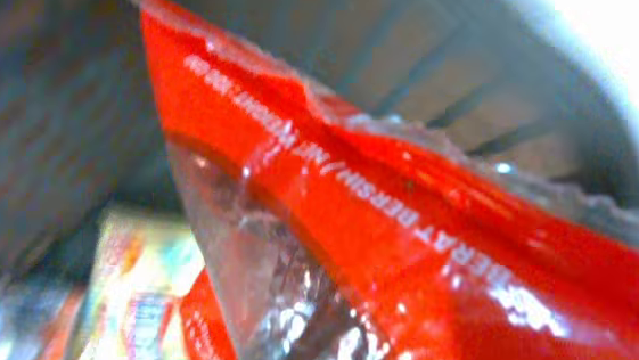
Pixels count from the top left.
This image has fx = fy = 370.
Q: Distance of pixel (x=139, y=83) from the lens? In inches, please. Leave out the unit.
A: 10.3
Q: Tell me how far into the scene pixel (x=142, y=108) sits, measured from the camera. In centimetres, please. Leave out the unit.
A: 28.7
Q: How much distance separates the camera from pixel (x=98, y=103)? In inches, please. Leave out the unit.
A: 9.6
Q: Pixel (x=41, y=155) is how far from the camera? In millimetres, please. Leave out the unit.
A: 234
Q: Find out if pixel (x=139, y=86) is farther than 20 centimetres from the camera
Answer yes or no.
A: yes
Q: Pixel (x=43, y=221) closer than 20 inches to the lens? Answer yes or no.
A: yes
